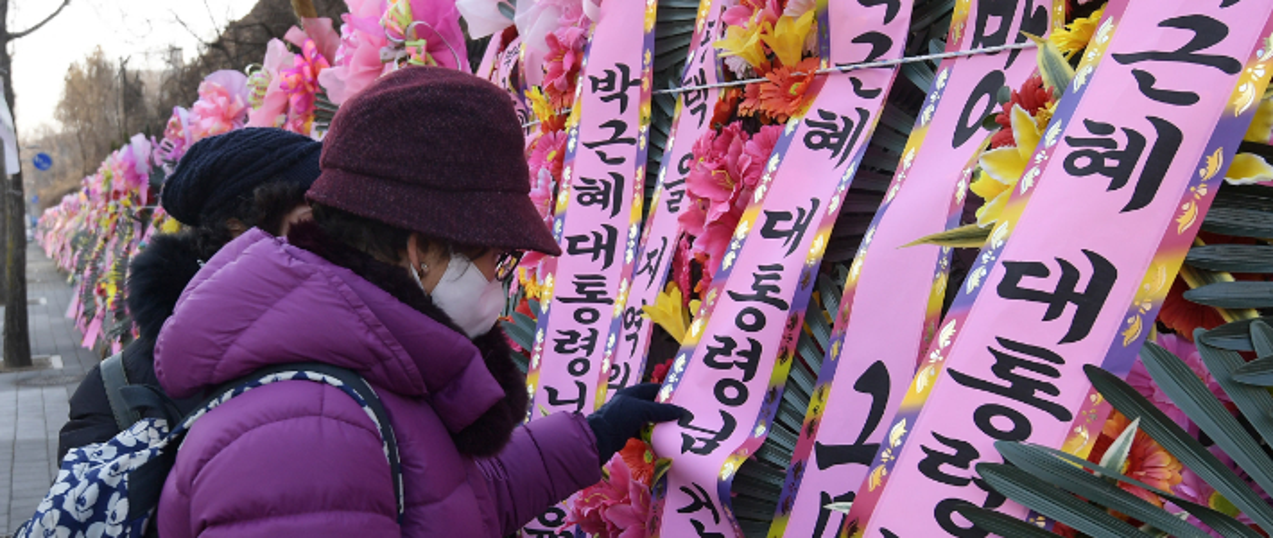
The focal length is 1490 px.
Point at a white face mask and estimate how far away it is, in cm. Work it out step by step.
Pixel: (468, 296)
Opposite edges: (413, 266), (493, 325)
Size in pixels = √((493 − 413)² + (325 − 266)²) = 99 px
Actual size ≈ 10.1 cm
Distance from the camera = focal length × actual size / size in pixels = 1490 × 10.1 / 99 = 152.0 cm
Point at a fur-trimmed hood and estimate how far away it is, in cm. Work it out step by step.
Pixel: (337, 332)
Opposite edges: (183, 293), (524, 386)
Size in pixels = √((524 − 183)² + (386 − 293)²) = 353 px
Actual size ≈ 31.9 cm
Distance from the camera = focal length × actual size / size in pixels = 1490 × 31.9 / 353 = 134.6 cm
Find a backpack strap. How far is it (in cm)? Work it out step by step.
Pixel: (321, 377)
Opposite edges: (219, 386), (391, 427)
Size in pixels = √((391 − 219)² + (427 − 386)²) = 177 px
Actual size ≈ 15.6 cm
Distance from the camera = focal length × actual size / size in pixels = 1490 × 15.6 / 177 = 131.3 cm
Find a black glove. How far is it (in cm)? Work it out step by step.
Pixel: (628, 418)
Opposite edges: (596, 436), (671, 404)
Size in pixels = √((671 − 596)² + (436 − 404)²) = 82 px
Actual size ≈ 9.8 cm
Distance from the camera = focal length × actual size / size in pixels = 1490 × 9.8 / 82 = 178.1 cm
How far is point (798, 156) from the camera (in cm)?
170.1
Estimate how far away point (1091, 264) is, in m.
1.289
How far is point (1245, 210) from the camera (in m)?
1.280
